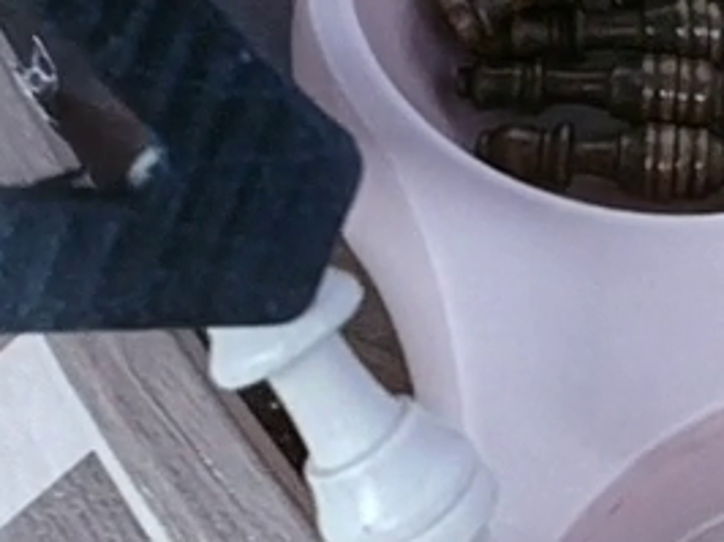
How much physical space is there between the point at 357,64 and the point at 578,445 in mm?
77

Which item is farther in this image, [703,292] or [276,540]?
[276,540]

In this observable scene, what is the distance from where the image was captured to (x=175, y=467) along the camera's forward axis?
0.563ft

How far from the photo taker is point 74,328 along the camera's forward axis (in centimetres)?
6.6

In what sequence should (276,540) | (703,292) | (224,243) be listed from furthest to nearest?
(276,540) > (703,292) > (224,243)

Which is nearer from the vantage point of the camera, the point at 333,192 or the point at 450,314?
the point at 333,192

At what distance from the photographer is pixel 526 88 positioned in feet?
0.638

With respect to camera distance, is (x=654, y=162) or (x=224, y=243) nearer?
(x=224, y=243)

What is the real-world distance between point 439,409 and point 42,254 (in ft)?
0.313

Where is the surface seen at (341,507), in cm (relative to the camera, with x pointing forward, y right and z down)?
(8.0, -0.2, 2.1)

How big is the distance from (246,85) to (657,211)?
0.466 feet

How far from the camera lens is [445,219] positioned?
149mm

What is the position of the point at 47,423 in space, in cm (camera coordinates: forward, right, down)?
(18.0, -6.4, 3.0)

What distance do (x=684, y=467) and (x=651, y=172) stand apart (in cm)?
6.7

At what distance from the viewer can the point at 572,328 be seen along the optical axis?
139 millimetres

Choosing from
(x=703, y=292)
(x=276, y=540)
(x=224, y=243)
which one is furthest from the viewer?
(x=276, y=540)

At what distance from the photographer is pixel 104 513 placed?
171 mm

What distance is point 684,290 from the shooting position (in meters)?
0.137

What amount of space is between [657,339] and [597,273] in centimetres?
1.4

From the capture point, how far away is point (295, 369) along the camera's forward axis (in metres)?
0.076

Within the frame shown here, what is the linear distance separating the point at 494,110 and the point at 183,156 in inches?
5.67

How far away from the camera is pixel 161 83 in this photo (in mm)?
64

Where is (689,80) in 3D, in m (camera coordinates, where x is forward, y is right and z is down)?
(0.182, 0.068, -0.040)
